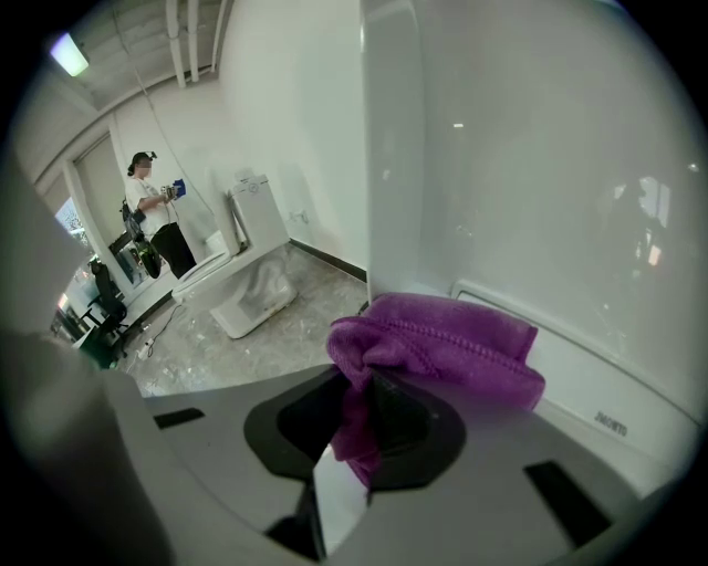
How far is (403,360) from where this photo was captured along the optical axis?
0.304 feet

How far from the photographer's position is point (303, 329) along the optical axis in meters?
0.817

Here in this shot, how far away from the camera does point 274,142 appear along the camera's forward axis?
2.920ft

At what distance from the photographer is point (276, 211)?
71.2 centimetres

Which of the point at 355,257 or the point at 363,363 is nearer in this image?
the point at 363,363

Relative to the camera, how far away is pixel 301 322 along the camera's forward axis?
0.866 meters

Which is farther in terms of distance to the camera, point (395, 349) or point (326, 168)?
point (326, 168)

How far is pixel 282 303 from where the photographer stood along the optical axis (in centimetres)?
98.3

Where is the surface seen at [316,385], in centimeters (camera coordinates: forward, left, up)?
(7.4, 1.9, -5.0)

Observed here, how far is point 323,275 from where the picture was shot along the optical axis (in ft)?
3.878

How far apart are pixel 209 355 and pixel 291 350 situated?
2.034 ft

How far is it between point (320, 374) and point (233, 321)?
995 mm

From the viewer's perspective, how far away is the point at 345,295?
959mm

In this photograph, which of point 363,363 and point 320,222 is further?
point 320,222

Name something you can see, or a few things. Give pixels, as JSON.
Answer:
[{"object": "person", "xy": [149, 211]}, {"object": "purple cloth", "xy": [448, 346]}, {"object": "lid", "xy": [531, 167]}]

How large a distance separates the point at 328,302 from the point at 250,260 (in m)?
0.467

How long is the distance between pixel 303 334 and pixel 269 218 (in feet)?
1.931

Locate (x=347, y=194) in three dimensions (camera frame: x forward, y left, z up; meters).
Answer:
(0.701, 0.039, 0.407)
